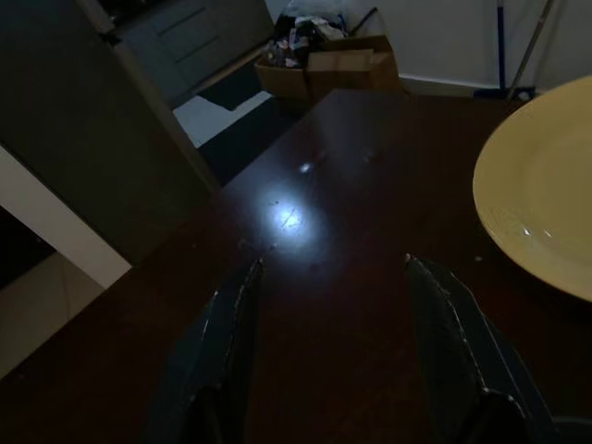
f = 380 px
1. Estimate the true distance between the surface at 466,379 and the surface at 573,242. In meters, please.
0.257 meters
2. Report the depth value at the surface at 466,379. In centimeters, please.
7.0 centimeters
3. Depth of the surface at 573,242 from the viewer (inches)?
10.5 inches
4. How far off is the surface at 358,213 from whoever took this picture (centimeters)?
42.3 centimeters
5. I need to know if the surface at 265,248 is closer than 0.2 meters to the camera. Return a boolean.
False
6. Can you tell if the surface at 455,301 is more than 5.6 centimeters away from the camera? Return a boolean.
True
